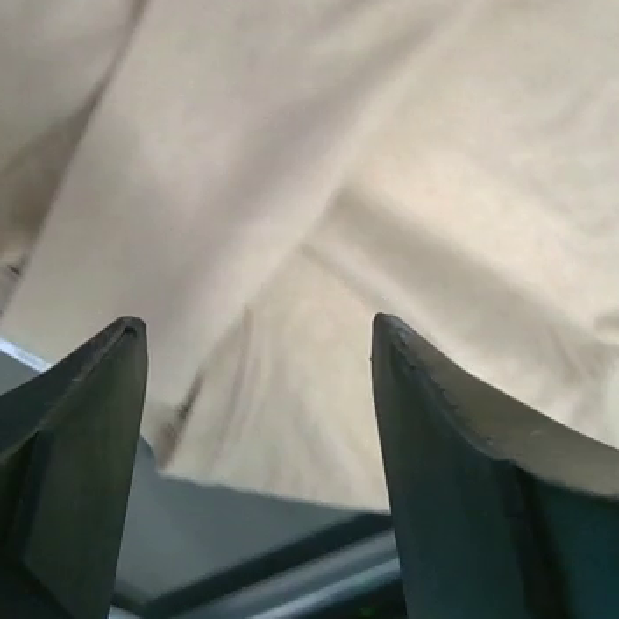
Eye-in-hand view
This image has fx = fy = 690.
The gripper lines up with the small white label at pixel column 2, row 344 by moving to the left.
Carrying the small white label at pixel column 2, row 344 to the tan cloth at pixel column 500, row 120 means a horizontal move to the right in the frame.
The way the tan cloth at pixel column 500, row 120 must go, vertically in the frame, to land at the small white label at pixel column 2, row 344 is down.
